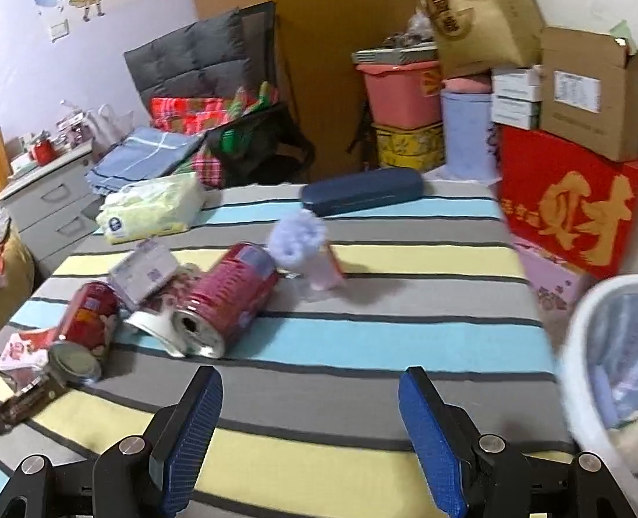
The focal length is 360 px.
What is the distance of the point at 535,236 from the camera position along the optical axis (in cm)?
84.5

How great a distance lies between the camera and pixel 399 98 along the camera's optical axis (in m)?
0.939

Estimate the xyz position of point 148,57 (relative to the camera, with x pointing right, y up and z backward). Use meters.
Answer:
(-0.464, 0.571, -0.799)

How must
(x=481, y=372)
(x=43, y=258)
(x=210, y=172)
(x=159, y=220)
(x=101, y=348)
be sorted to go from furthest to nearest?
(x=43, y=258), (x=210, y=172), (x=159, y=220), (x=101, y=348), (x=481, y=372)

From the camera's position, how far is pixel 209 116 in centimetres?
85.9

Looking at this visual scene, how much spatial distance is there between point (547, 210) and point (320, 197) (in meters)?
0.703

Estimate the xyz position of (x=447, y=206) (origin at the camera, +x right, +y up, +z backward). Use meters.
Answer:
(0.145, 0.060, -0.385)

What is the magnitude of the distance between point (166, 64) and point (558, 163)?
40.23 inches

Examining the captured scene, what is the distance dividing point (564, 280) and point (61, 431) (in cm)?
102.4

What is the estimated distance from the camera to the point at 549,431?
15.8 centimetres

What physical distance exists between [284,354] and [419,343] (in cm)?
9.5

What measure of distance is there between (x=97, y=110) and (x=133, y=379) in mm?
1422

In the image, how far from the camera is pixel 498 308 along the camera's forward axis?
24.7 cm

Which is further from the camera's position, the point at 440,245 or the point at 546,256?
the point at 546,256

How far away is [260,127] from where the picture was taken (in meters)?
0.815

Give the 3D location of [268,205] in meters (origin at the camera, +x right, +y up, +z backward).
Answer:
(-0.064, 0.069, -0.450)

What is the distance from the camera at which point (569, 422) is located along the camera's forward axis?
160 millimetres

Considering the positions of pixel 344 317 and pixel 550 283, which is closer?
pixel 344 317

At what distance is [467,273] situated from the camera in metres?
0.287

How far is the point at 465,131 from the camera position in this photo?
89.0 cm

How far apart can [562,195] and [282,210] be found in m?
0.714

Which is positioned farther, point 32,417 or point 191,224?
point 191,224

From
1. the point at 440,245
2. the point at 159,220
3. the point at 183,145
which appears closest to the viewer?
the point at 440,245
